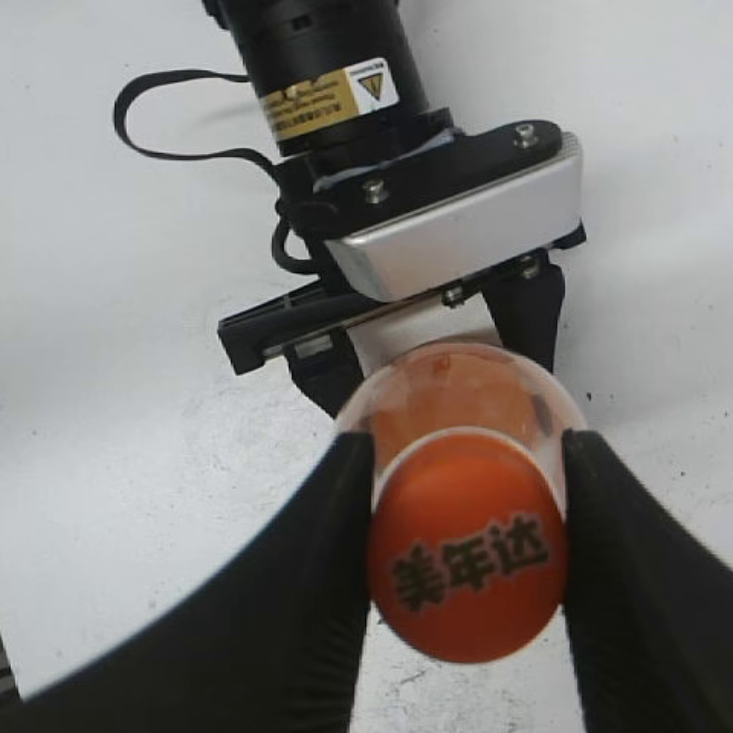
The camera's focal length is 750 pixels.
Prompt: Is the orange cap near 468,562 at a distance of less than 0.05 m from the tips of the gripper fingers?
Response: Yes

